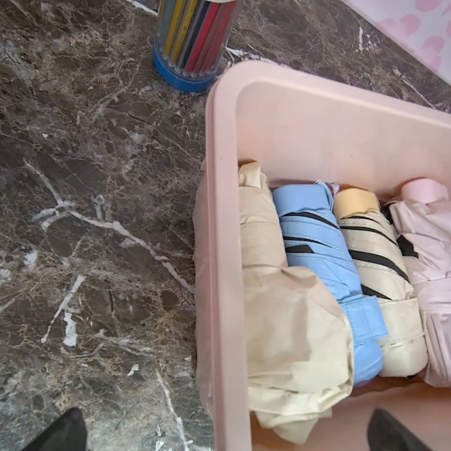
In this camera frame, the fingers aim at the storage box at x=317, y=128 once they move up.
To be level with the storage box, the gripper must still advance 151 mm.
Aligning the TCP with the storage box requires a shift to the right.
